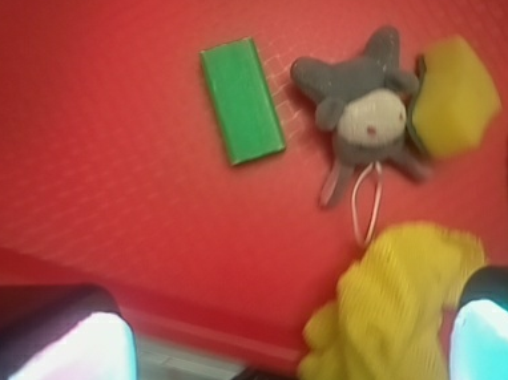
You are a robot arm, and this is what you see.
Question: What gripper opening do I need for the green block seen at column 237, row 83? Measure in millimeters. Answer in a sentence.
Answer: The real-world width of the green block seen at column 237, row 83 is close to 28 millimeters.

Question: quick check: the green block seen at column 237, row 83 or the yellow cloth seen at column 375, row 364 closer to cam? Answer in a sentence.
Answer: Of the green block seen at column 237, row 83 and the yellow cloth seen at column 375, row 364, nearest the camera position is the yellow cloth.

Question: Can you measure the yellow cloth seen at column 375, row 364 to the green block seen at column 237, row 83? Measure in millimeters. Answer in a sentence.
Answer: The real-world distance between the yellow cloth seen at column 375, row 364 and the green block seen at column 237, row 83 is approximately 145 millimeters.

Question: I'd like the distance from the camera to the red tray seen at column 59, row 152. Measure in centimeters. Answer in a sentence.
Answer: The red tray seen at column 59, row 152 appears at a camera distance of 23.4 centimeters.

